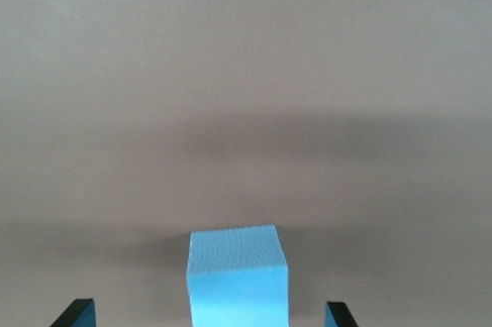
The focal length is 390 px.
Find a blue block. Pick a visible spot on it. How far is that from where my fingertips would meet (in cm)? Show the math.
Where the fingertips would meet: at (214, 310), depth: about 16.4 cm
Blue block: at (240, 295), depth: about 22.6 cm
Ahead = object depth - fingertip depth = 22.6 - 16.4 = 6.2 cm
Right of the fingertips: about 1.1 cm
Down from the fingertips: about 1.4 cm
Total distance = sqrt(ahead^2 + right^2 + down^2) = sqrt(6.2^2 + 1.1^2 + 1.4^2) = 6.5 cm
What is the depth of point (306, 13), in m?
0.243
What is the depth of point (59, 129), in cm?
25.1
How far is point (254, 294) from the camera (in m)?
0.226
